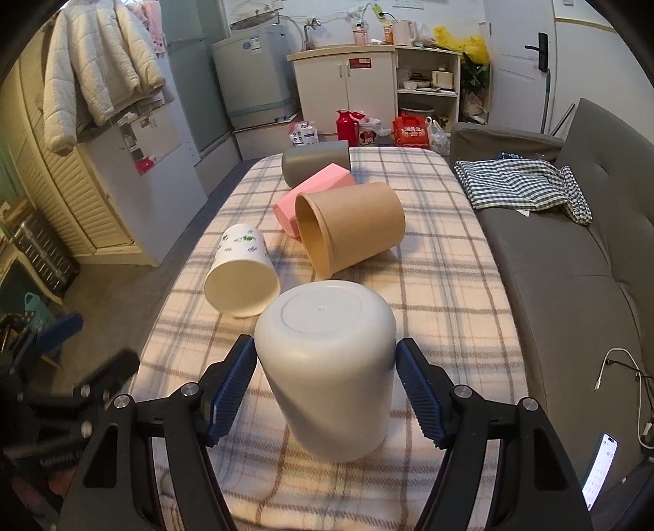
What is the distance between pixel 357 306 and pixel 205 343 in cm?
18.6

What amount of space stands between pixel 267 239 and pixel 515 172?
0.870m

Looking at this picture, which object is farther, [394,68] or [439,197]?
[394,68]

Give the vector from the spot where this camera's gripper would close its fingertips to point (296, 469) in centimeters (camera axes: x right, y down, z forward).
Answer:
(-2.4, 10.8, 1.6)

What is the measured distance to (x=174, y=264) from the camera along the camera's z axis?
3.626ft

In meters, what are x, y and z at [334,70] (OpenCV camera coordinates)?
(0.045, -1.389, 1.299)

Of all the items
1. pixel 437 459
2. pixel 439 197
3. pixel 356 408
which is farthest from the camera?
pixel 439 197

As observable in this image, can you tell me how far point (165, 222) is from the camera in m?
1.135

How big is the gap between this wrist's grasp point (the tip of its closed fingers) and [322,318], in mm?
30

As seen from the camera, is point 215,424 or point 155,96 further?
point 155,96

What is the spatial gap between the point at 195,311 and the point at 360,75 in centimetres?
178.3

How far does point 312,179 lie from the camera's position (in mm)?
292

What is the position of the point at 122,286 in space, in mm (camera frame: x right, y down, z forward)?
(-1133, 69, 1059)

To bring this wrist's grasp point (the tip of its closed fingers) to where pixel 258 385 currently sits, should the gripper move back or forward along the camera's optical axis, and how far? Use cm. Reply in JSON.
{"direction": "forward", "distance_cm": 6.5}

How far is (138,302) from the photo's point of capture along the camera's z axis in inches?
38.17

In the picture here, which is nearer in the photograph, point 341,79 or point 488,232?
point 488,232

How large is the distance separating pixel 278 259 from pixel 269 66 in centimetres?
170.4

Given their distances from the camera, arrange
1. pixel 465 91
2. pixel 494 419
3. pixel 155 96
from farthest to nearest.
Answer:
pixel 465 91
pixel 155 96
pixel 494 419

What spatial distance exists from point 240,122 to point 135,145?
97.0cm

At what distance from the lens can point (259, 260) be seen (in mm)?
208

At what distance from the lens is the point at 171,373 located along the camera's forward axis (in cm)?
20.4

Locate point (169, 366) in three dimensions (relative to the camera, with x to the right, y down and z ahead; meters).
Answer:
(-0.162, 0.094, 0.210)

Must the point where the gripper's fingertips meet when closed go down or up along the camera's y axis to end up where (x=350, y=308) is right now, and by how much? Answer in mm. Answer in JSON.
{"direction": "up", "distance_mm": 22}

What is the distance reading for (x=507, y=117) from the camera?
114.5 cm

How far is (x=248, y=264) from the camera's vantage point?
8.09 inches

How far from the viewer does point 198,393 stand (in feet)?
0.236

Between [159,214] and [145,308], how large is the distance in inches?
19.50
